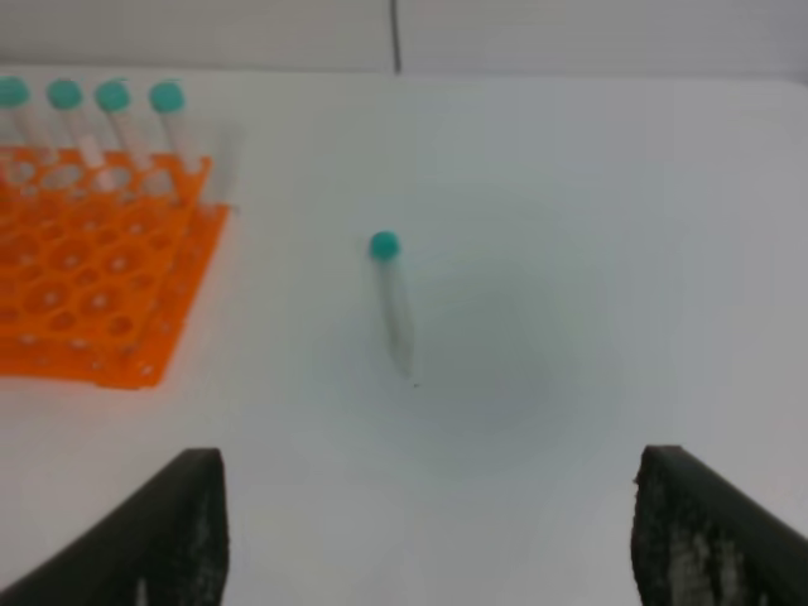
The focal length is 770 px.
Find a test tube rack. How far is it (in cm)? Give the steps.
Pixel: (102, 270)
Edge pixels: (103, 385), (115, 152)
Apparent size = sqrt((115 - 103)^2 + (385 - 152)^2) = 233 px
Real size: about 16.0 cm
Depth = focal length * real size / apparent size = 770 * 16.0 / 233 = 52.9 cm
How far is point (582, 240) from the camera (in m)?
0.552
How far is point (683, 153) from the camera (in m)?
0.610
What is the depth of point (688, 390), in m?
0.463
